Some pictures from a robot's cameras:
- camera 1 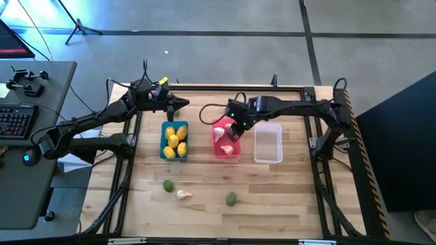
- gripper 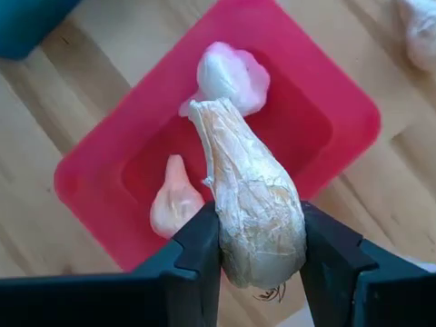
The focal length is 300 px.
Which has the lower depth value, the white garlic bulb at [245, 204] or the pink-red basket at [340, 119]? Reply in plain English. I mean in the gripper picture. The white garlic bulb is nearer the lens.
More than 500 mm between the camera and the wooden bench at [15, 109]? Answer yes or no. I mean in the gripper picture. No.
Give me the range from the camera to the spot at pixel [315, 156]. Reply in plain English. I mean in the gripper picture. The camera is 234 mm from the spot at pixel [315, 156].
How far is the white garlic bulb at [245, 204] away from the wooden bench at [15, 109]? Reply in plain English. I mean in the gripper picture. My estimate is 277 mm.
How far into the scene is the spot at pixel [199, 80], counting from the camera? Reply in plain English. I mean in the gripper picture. That's 202 mm.
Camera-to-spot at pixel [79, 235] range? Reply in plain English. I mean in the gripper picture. It's 270 mm away.
